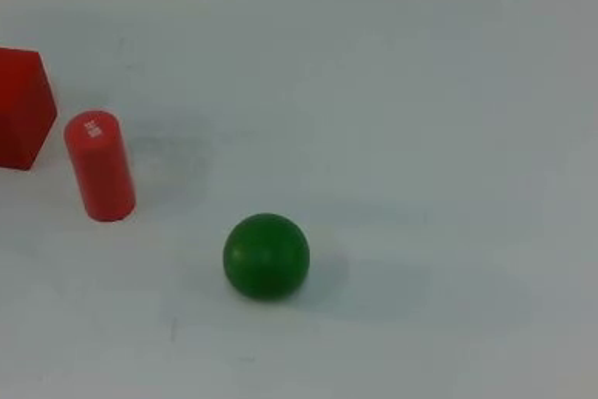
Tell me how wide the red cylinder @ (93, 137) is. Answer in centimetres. about 2.7 centimetres
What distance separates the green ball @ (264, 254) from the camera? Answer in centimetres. about 45.3 centimetres
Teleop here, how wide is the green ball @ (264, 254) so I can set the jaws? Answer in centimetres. about 4.2 centimetres
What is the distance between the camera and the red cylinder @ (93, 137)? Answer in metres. about 0.473 metres
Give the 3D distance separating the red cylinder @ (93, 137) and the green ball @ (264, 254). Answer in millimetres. about 105 millimetres
